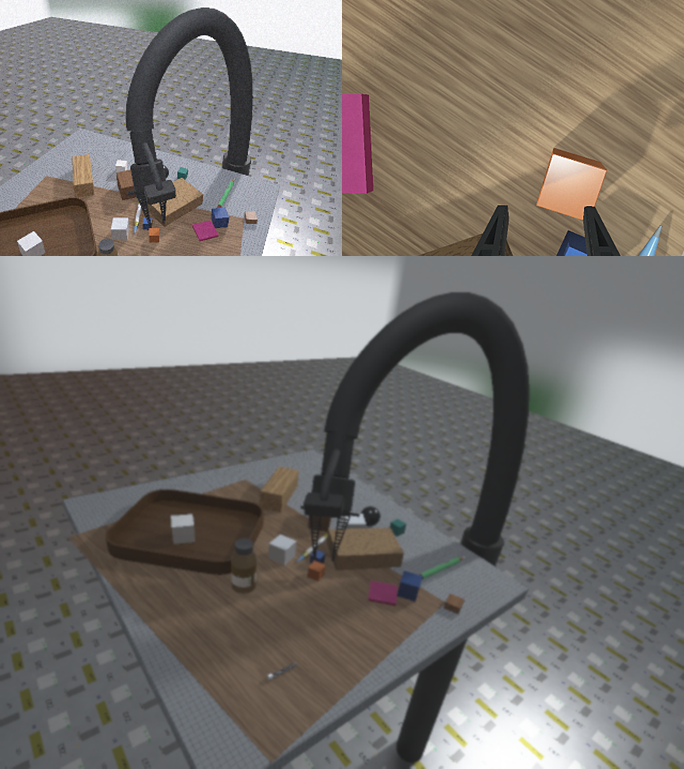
distance camera the cube near (570, 183)
=> About 13.5 centimeters.
How far is the spot at (462, 44) from where the picture was taken?
=> About 16.4 centimeters.
Where along the depth axis is the spot at (576, 62), counting from the camera?
=> About 15.6 centimeters.
How far into the scene is the spot at (482, 35), counting from the camera?
=> About 16.2 centimeters.
